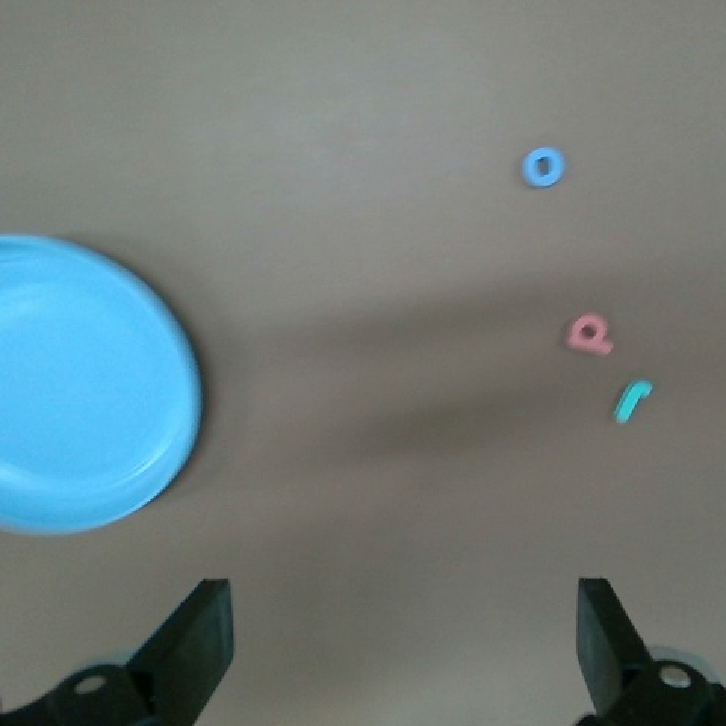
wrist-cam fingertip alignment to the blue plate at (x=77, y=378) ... left by 236 millimetres and up by 36 millimetres
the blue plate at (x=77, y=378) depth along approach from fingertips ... 230 millimetres
